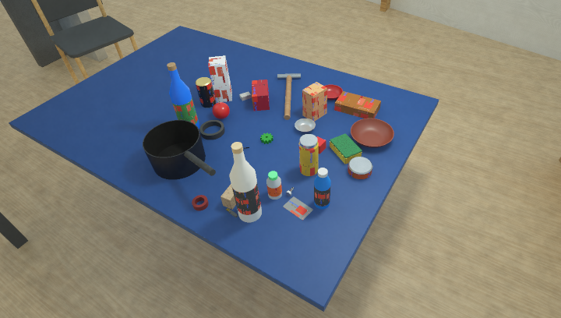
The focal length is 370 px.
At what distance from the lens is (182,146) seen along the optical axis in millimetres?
1449

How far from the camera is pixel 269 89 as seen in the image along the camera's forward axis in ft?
5.55

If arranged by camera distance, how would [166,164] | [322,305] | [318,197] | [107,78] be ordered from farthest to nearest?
[107,78]
[166,164]
[318,197]
[322,305]

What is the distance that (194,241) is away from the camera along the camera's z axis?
6.085 ft

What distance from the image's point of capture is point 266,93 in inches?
60.61

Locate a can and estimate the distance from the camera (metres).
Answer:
(206, 92), 1.557 metres

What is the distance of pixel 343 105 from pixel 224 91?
0.52m

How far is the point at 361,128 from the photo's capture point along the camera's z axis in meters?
1.44

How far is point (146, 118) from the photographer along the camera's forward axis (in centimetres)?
159.2

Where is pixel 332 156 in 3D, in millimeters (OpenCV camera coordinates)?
(194, -11, 1362)

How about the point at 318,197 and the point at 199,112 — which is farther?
the point at 199,112

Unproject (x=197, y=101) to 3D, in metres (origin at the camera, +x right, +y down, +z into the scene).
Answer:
(-0.372, -0.259, 1.658)

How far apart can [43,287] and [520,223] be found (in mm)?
2291

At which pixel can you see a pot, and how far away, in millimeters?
(174, 144), 1459 millimeters

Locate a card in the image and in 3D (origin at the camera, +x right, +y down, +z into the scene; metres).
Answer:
(298,208), at (0.058, 0.161, 1.204)

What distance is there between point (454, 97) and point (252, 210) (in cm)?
200.4

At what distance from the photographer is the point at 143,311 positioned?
162.6cm

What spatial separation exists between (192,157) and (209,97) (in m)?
0.44

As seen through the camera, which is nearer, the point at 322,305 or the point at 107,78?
the point at 322,305

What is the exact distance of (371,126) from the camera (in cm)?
144.6
